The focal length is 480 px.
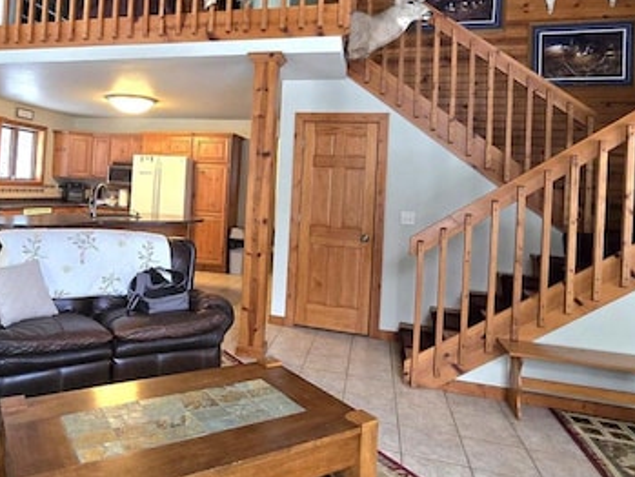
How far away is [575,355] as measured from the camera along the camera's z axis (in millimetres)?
3288

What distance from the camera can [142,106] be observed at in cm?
515

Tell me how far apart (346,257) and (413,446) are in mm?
2120

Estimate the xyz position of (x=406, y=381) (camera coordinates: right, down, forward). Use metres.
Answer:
(0.55, 0.94, 3.62)

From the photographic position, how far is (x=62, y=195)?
23.1 feet

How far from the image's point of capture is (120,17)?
11.7ft

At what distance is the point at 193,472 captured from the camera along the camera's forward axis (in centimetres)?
147

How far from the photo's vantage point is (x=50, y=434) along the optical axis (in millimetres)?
1535

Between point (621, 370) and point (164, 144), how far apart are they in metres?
5.86

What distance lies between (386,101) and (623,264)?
2118 mm

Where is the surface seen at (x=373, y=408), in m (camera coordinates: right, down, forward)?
(0.28, 0.99, 3.17)

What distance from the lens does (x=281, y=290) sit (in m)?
4.78

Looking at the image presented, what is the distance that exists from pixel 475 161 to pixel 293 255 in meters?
1.82

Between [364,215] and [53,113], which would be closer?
[364,215]

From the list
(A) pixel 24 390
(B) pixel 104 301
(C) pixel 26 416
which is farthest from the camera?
(B) pixel 104 301

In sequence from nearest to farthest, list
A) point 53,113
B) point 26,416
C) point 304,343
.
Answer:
point 26,416 → point 304,343 → point 53,113

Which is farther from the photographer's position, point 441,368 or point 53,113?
point 53,113

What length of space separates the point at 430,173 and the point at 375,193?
50 centimetres

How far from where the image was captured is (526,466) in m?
2.72

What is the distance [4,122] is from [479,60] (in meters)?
5.96

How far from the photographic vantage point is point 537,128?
5179 mm

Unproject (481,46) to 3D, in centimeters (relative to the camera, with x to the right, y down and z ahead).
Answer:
(136, -170, 429)

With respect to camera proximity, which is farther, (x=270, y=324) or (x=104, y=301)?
(x=270, y=324)
